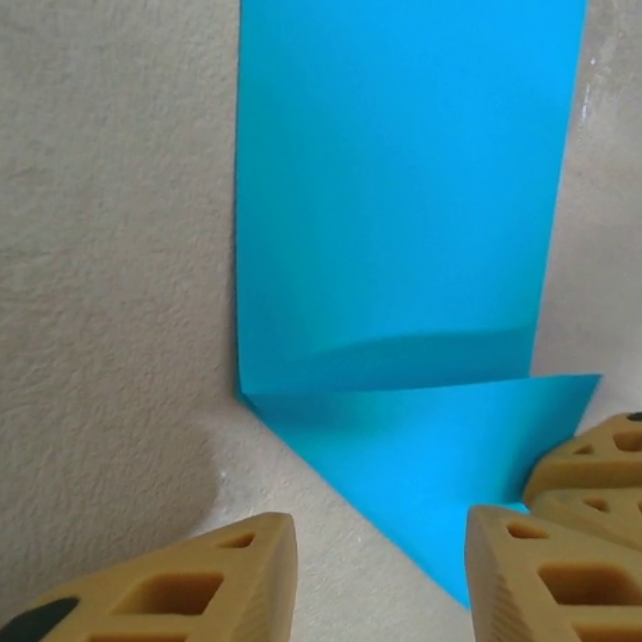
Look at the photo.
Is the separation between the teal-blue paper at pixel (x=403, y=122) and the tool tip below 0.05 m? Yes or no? No
